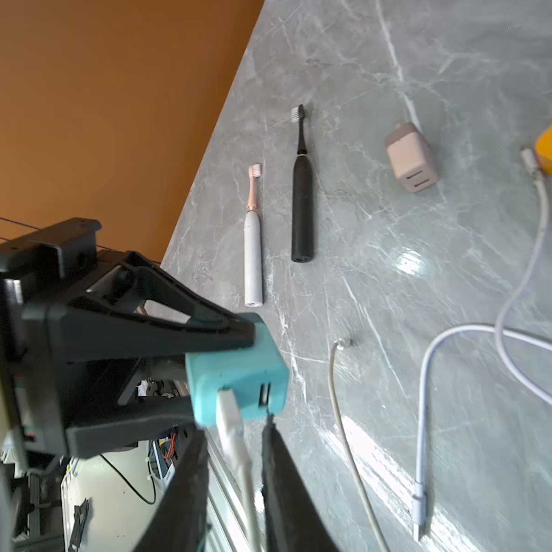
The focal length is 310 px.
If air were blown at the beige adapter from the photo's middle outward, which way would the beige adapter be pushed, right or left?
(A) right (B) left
A
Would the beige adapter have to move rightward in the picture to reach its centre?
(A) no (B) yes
A
